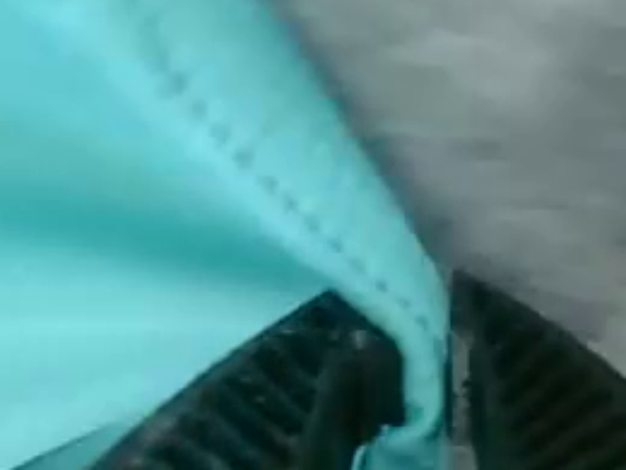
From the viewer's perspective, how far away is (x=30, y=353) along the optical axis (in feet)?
0.462

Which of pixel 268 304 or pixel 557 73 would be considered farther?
pixel 268 304

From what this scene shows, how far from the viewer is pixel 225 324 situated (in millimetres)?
137

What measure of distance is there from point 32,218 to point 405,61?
4.9 centimetres

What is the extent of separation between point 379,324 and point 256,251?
0.017 metres

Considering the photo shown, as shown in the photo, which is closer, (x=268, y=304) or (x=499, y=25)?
(x=499, y=25)

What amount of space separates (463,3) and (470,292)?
35mm

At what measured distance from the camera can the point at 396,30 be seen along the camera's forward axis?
4.45 inches

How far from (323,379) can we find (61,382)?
41 millimetres

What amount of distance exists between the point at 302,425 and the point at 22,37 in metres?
0.054

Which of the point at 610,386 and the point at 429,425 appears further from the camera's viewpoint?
the point at 429,425

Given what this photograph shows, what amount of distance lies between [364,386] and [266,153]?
2.8cm

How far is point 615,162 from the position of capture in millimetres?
118

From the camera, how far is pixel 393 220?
12.6cm

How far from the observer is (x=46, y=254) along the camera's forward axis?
137 mm

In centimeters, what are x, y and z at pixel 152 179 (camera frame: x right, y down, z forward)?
(-1.8, -0.6, 13.0)

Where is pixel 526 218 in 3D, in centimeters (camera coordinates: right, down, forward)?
(2.4, -0.2, 12.4)

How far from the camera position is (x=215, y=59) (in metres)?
0.121

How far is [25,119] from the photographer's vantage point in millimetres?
130

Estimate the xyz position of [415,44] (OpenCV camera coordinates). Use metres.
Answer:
(0.011, -0.020, 0.113)

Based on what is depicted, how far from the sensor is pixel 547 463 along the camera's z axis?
0.101 meters
